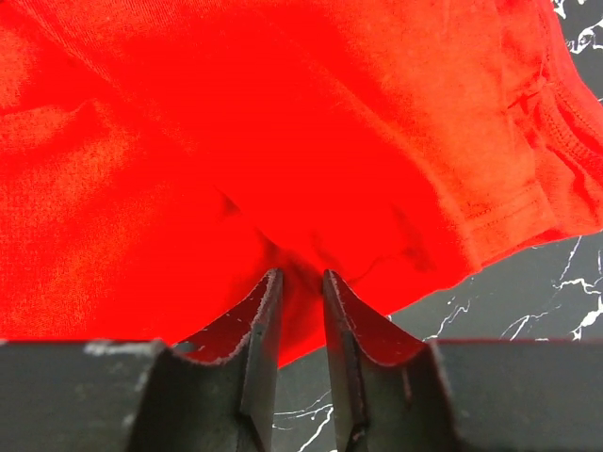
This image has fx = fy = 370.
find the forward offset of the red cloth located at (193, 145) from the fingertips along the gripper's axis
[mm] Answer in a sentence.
The approach-axis offset between the TCP and the red cloth located at (193, 145) is 22 millimeters.
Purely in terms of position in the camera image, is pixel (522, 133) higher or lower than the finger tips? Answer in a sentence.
In the camera image, pixel (522, 133) appears higher than the finger tips.
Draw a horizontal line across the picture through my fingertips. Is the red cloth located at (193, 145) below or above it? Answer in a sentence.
The red cloth located at (193, 145) appears above the fingertips in the picture.
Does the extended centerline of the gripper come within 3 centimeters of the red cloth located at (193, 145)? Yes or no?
No.
